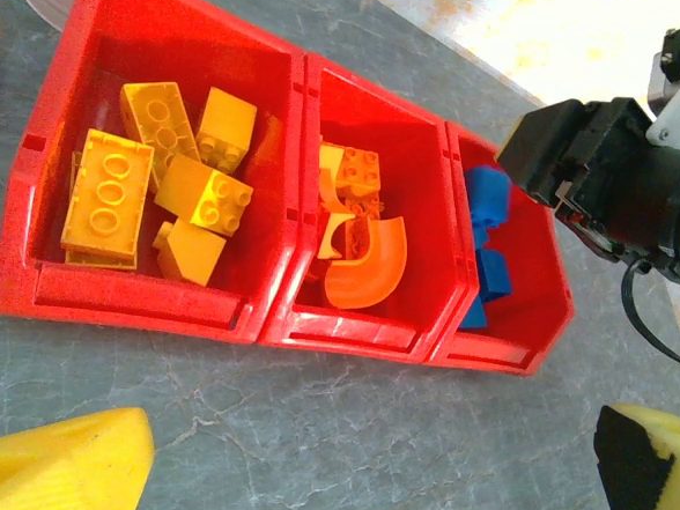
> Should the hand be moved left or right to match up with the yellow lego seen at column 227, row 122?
left
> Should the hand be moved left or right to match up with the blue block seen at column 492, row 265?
right
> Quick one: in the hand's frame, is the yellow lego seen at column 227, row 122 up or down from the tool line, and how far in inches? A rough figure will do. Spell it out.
up by one inch
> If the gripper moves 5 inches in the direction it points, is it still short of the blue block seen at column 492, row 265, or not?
yes
